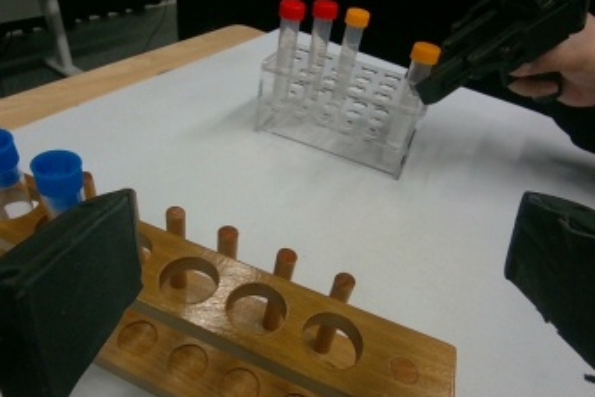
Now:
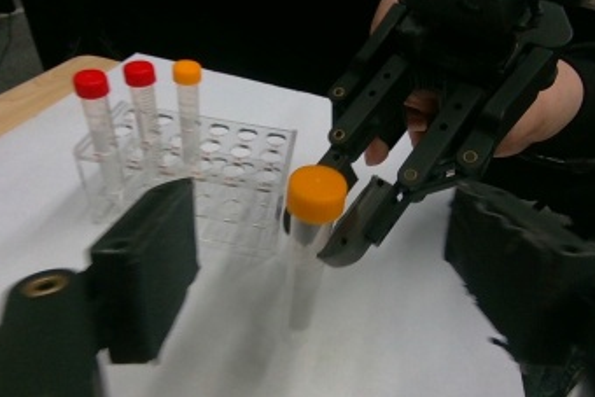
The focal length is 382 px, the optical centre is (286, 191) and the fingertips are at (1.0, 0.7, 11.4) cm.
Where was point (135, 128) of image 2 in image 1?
[303, 59]
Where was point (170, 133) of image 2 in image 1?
[330, 67]
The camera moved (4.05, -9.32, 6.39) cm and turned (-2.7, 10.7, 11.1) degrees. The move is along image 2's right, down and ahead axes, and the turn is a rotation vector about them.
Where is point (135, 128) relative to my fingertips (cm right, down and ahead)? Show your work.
In image 1: (303, 59)
Lens distortion: small
Corrected for the turn = (303, 59) rotated by (2.7, -10.7, -11.1) degrees = (203, 43)
Parallax in y = 43 - 128 = -85 px
Pixels from centre = 43 - 191 = -148 px
Depth = (focal length · move down - pixels from centre · move ahead) / parallax = (382 · (-9.32) - (-148) · 6.39) / (-85) = (-3560.24 - (-945.72)) / (-85) = -2614.52 / (-85) = 30.8 cm
Right of the camera = (x - centre x) · depth / focal length = (135 - 286) · 30.8 / 382 = -12.2 cm
Down from the camera = (y - centre y) · depth / focal length = (128 - 191) · 30.8 / 382 = -5.1 cm
Offset = (right, down, depth) - fingertips = (-12.2, -5.1, 30.8) - (1.0, 0.7, 11.4) = (-13.2, -5.8, 19.4) cm
Would the fingertips close on that exact spot? no
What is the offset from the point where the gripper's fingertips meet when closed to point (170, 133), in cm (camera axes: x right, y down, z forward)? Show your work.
In image 1: (330, 67)
Lens distortion: small
Corrected for the turn = (330, 67) rotated by (2.7, -10.7, -11.1) degrees = (232, 47)
Parallax in y = 47 - 133 = -86 px
Pixels from centre = 47 - 191 = -144 px
Depth = (focal length · move down - pixels from centre · move ahead) / parallax = (382 · (-9.32) - (-144) · 6.39) / (-86) = (-3560.24 - (-920.16)) / (-86) = -2640.08 / (-86) = 30.7 cm
Right of the camera = (x - centre x) · depth / focal length = (170 - 286) · 30.7 / 382 = -9.3 cm
Down from the camera = (y - centre y) · depth / focal length = (133 - 191) · 30.7 / 382 = -4.7 cm
Offset = (right, down, depth) - fingertips = (-9.3, -4.7, 30.7) - (1.0, 0.7, 11.4) = (-10.3, -5.4, 19.3) cm
Would the fingertips close on that exact spot? no
